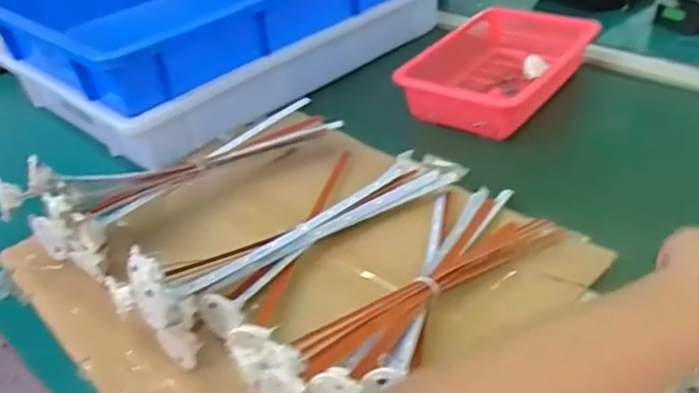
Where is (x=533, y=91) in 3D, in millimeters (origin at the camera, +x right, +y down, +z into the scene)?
(218, -124, 725)

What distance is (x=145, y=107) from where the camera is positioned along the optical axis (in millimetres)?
702

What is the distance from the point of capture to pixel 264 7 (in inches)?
28.79

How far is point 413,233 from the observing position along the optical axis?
1.925 ft

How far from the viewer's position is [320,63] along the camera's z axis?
848mm

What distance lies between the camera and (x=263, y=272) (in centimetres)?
52.7

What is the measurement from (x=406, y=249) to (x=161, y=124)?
1.078 feet

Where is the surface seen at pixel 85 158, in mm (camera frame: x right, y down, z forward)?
(-554, -78, 1326)

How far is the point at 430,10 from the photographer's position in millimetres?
974

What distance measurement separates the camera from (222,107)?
0.772 metres

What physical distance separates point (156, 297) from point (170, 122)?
0.328 m

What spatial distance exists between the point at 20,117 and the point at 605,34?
103.1cm

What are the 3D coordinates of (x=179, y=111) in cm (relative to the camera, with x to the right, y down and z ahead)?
(-19.4, -9.6, 72.4)

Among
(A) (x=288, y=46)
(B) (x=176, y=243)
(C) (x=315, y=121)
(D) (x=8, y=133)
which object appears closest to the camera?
(B) (x=176, y=243)

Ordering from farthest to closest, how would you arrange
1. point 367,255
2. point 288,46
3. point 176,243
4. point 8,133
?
point 8,133, point 288,46, point 176,243, point 367,255

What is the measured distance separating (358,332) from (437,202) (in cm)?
21.2

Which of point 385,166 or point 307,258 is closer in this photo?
point 307,258

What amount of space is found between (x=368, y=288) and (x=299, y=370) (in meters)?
0.162

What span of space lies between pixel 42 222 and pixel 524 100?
0.521 m

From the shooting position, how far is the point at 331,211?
58.1 centimetres

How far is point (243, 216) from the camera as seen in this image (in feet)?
2.250

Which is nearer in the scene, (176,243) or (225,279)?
(225,279)

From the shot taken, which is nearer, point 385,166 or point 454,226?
point 454,226
